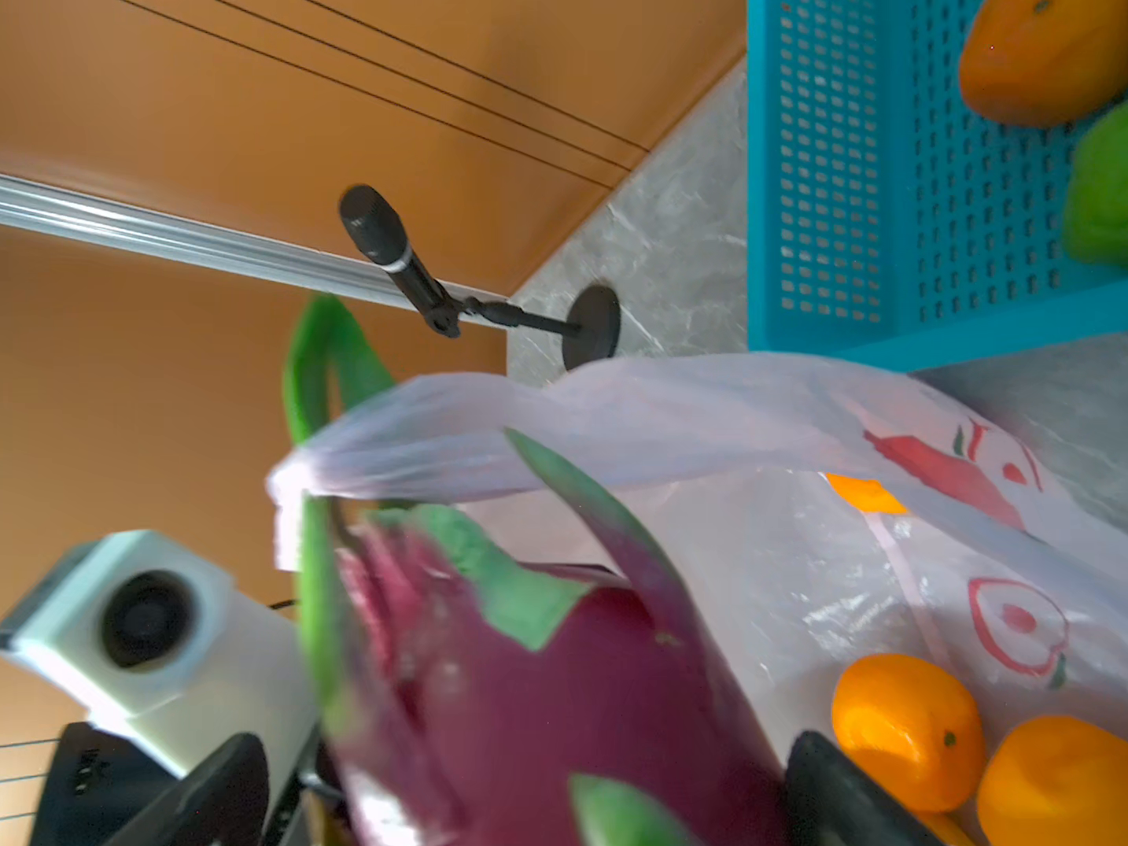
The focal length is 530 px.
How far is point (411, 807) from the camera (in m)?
0.084
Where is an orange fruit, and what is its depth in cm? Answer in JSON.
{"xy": [1078, 798], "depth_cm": 22.3}
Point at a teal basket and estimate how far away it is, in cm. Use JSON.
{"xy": [911, 267], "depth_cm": 34.9}
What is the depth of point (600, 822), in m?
0.077
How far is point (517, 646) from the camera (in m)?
0.092
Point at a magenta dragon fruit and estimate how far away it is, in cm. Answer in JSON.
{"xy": [559, 769], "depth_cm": 8.1}
